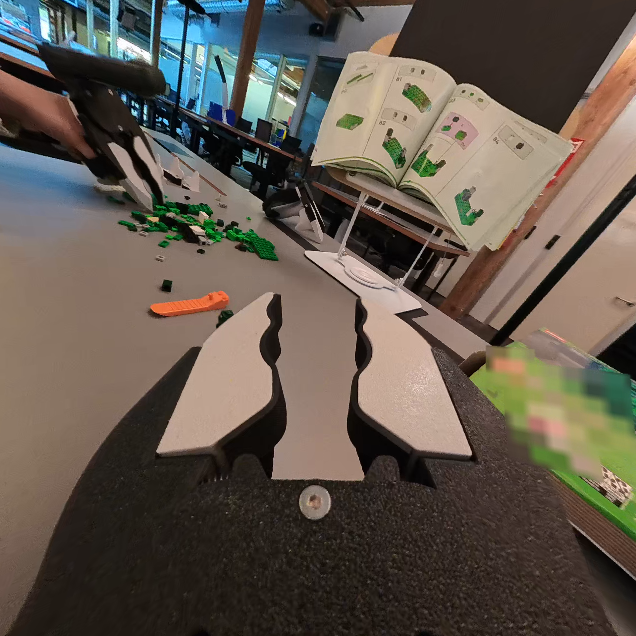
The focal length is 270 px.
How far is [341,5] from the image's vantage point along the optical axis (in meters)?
4.333

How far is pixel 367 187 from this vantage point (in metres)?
0.457

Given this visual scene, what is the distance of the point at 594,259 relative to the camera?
2703 mm

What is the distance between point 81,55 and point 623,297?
13.080 feet

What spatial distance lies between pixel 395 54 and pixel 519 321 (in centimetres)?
129.8

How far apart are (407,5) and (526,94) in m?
5.206

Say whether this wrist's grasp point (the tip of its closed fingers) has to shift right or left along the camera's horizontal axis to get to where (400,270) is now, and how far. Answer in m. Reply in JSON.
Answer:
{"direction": "right", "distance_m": 1.172}

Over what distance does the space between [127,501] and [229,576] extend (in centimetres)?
2.7

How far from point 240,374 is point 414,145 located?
46.9cm

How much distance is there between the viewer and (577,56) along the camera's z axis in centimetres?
37.5

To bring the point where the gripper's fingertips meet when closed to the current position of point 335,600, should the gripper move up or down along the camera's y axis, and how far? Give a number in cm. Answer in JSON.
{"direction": "down", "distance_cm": 5.1}

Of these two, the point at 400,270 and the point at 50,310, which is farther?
the point at 400,270

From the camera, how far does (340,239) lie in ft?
8.863

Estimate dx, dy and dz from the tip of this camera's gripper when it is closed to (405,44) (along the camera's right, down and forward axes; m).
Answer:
(0.139, -0.424, 0.280)

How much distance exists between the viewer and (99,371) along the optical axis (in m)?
0.173

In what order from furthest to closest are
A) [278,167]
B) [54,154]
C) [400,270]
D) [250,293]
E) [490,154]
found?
1. [400,270]
2. [278,167]
3. [54,154]
4. [490,154]
5. [250,293]

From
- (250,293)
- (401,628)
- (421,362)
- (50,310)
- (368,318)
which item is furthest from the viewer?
(250,293)

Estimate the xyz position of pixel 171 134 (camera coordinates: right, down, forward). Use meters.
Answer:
(-2.458, -3.087, 4.484)

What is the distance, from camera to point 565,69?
380mm

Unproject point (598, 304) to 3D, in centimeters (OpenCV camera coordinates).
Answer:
(286.2, -14.0, 272.0)

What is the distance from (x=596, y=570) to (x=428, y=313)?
1.270 ft

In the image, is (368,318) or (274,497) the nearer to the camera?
(274,497)

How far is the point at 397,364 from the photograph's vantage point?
0.282 ft

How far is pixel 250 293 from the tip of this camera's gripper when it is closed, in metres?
0.204

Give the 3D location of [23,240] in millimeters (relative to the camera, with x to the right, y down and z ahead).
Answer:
(-276, -73, 250)

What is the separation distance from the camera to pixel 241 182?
4810 mm

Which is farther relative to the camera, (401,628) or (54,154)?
(54,154)
